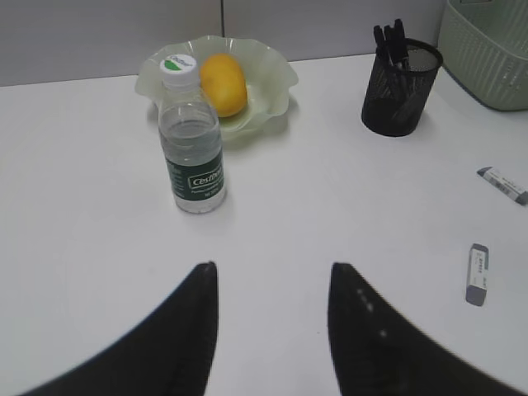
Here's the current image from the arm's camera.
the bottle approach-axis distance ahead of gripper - 0.24 m
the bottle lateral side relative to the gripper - Left
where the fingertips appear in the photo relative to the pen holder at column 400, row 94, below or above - Below
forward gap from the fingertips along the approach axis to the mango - 0.42 m
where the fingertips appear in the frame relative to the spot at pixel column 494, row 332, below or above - Above
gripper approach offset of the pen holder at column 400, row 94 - 0.39 m
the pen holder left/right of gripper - Right
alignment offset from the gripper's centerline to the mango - Left by 0.05 m, up by 0.01 m
